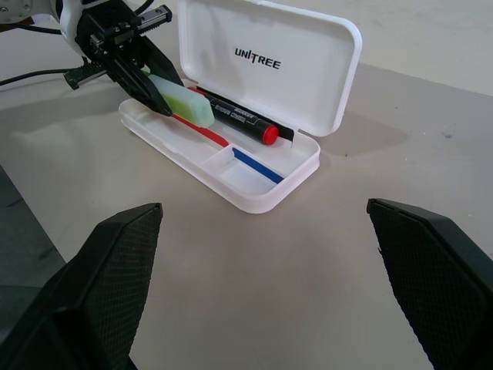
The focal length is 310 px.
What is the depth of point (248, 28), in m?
0.27
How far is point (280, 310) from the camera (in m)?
0.17
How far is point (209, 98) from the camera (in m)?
0.31
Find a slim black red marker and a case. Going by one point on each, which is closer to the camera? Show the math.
Slim black red marker: at (229, 115), depth ~ 28.9 cm
Case: at (296, 81), depth ~ 25.3 cm
Compare the depths: 25.3 < 28.9
Answer: case
